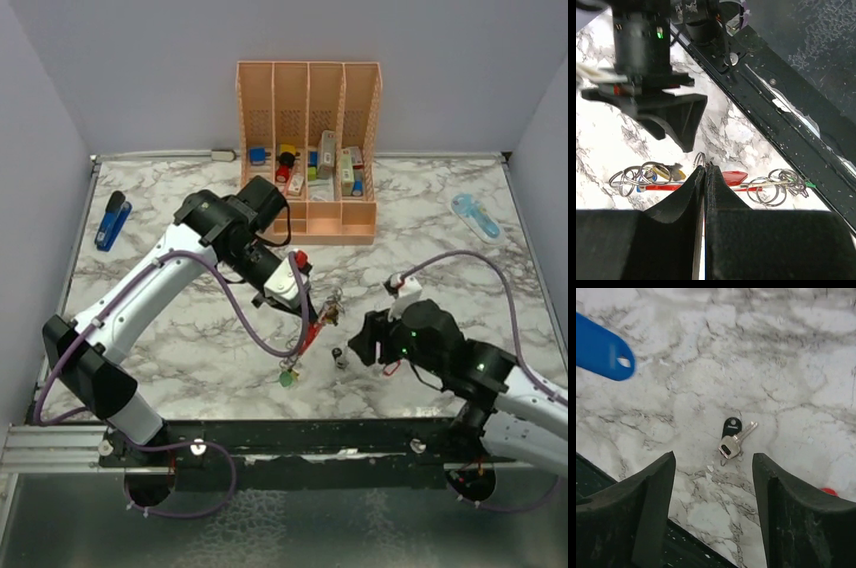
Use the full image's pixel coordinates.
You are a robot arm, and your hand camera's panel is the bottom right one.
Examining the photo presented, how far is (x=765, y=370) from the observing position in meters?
0.261

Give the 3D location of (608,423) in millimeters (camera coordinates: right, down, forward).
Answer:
(-154, -7, 334)

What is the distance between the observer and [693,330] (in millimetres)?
297

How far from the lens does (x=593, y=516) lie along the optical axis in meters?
0.055

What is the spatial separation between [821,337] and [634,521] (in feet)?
0.826

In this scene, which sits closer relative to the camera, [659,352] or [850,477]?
[850,477]

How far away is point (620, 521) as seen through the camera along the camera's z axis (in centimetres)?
6.9

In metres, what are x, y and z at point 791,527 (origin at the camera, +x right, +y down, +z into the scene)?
(0.023, 0.031, 0.070)

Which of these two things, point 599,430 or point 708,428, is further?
point 599,430

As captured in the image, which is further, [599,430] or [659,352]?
[599,430]

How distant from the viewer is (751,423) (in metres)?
0.262

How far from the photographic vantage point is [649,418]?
0.311 metres

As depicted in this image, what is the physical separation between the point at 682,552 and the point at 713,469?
0.363 ft

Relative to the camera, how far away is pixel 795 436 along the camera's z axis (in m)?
0.244

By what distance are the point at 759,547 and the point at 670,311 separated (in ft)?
1.035

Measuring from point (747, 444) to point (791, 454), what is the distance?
1.94 inches

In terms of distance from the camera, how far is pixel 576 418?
357 millimetres
